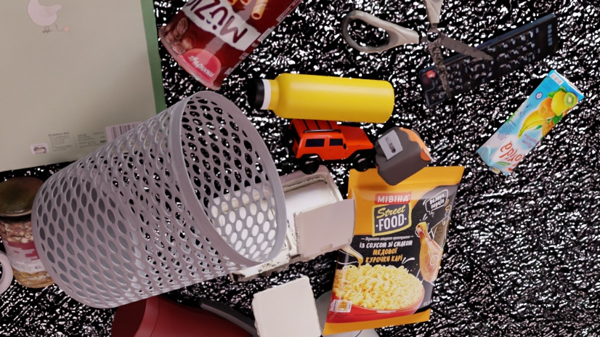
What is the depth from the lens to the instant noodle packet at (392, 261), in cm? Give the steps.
Opposite edges: (463, 167), (324, 334)
Actual size across the view ≈ 26.8 cm
Size in pixels = sqrt((463 - 324)^2 + (334 - 167)^2) = 217 px
Focal length ≈ 670 px
Distance from the camera = focal length * actual size / size in pixels = 670 * 26.8 / 217 = 82.7 cm
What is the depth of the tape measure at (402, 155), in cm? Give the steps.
Opposite edges: (378, 174), (425, 145)
Actual size across the view ≈ 6.1 cm
Size in pixels = sqrt((425 - 378)^2 + (174 - 145)^2) = 55 px
Distance from the camera = focal length * actual size / size in pixels = 670 * 6.1 / 55 = 74.3 cm
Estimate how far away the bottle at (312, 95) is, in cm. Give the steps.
Opposite edges: (248, 92), (394, 101)
Actual size across the view ≈ 14.6 cm
Size in pixels = sqrt((394 - 248)^2 + (101 - 92)^2) = 146 px
Distance from the camera = focal length * actual size / size in pixels = 670 * 14.6 / 146 = 67.0 cm
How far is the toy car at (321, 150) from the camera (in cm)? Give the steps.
Opposite edges: (280, 141), (371, 142)
Actual size across the view ≈ 9.6 cm
Size in pixels = sqrt((371 - 280)^2 + (142 - 141)^2) = 91 px
Distance from the camera = focal length * actual size / size in pixels = 670 * 9.6 / 91 = 70.7 cm
